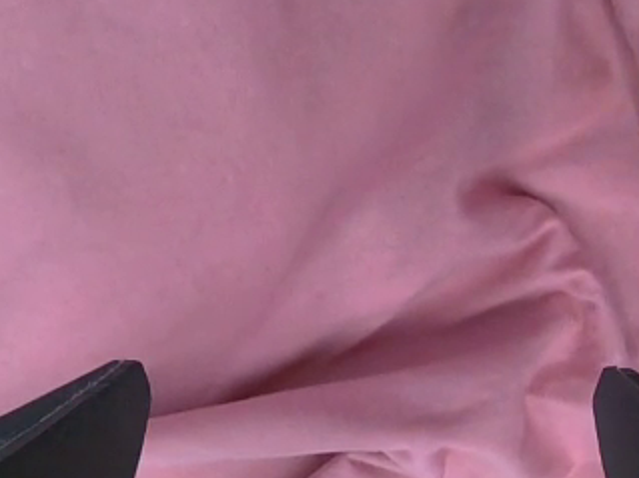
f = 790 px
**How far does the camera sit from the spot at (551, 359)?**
26.5cm

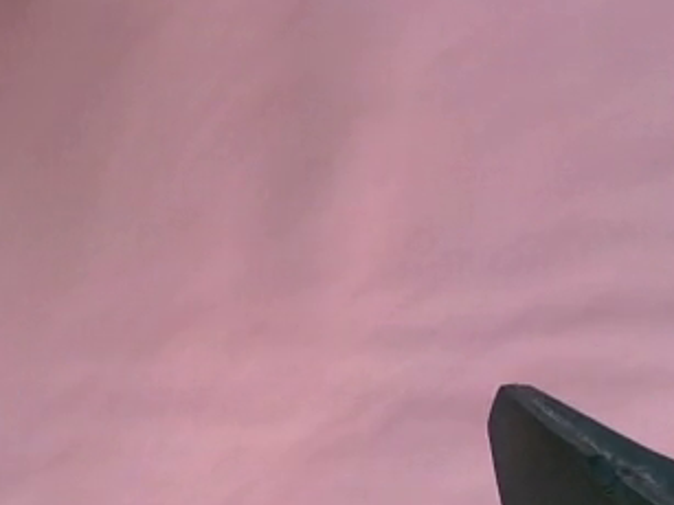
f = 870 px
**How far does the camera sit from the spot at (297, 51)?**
30.6cm

